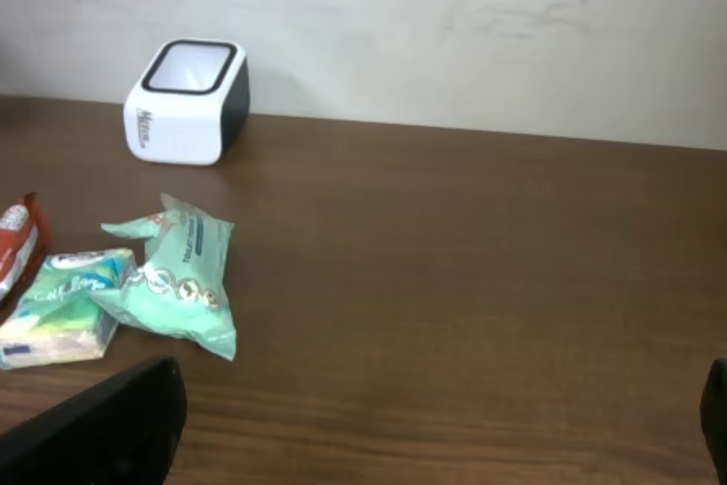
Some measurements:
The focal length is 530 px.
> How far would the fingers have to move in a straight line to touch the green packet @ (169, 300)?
10.1 inches
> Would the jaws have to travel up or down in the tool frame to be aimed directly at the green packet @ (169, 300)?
down
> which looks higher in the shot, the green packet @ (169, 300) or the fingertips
the green packet @ (169, 300)
